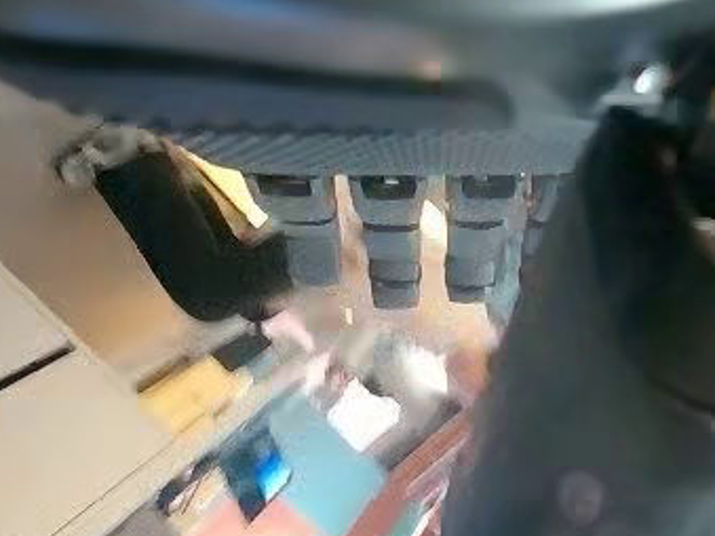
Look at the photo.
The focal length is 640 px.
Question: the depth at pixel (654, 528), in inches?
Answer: Approx. 2.2 inches.

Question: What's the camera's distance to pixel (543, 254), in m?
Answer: Approx. 0.062 metres.

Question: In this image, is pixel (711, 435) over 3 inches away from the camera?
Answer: No.

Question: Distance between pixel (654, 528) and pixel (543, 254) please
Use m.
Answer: Approx. 0.029 metres.

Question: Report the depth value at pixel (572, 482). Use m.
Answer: Approx. 0.060 metres.

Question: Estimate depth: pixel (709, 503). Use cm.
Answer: Approx. 5.3 centimetres.

